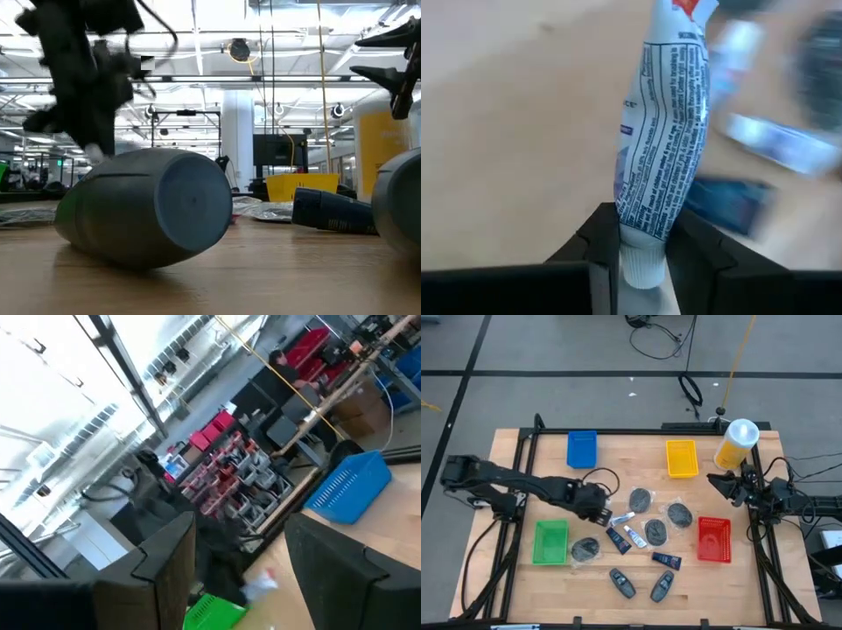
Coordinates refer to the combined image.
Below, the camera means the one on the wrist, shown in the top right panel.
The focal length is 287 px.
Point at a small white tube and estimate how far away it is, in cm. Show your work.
Pixel: (662, 130)
Opposite edges: (619, 134), (702, 147)
Apparent span = √((702 - 619)² + (147 - 134)²) = 84 px
True span ≈ 2.5 cm
Distance = focal length × true span / apparent span = 287 × 2.5 / 84 = 8.5 cm
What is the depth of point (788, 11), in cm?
20.4
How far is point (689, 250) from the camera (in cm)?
7.2
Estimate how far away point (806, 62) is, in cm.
21.8
